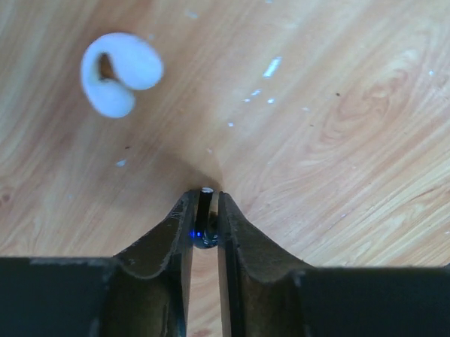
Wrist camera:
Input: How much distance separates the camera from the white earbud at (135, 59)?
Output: 9.9 cm
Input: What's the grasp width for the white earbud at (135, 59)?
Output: 1.9 cm
